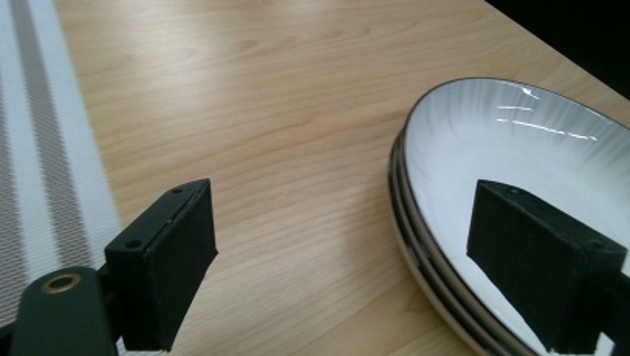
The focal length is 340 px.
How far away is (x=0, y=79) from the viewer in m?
0.19

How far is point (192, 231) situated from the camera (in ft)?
0.27

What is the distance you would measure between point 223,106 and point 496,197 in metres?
0.18

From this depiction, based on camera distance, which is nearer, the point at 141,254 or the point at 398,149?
the point at 141,254

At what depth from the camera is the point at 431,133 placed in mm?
195

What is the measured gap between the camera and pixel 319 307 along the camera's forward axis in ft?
0.50

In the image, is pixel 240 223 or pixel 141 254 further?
pixel 240 223

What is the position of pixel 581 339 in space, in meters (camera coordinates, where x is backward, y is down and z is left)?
(-0.067, 0.033, -0.054)

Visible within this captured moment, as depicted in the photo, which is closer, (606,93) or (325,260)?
(325,260)

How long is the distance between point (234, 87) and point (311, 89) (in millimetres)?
56

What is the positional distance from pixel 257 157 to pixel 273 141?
0.02 metres

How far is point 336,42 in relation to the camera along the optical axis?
29.6 cm

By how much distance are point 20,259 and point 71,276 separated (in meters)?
0.11

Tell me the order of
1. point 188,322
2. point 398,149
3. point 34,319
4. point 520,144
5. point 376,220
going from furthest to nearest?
point 520,144, point 376,220, point 398,149, point 188,322, point 34,319

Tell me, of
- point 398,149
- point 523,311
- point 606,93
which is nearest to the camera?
point 523,311

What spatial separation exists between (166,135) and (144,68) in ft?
0.21

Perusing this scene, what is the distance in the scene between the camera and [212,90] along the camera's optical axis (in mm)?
226

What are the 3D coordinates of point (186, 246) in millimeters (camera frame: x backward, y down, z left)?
(-79, 16, 30)

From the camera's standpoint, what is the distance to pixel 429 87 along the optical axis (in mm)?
284

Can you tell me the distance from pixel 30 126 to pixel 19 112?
0.01 meters

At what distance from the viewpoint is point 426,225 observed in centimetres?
13.0

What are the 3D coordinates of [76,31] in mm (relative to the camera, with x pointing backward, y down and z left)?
(-234, -103, 168)

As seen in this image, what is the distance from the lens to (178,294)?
0.07m
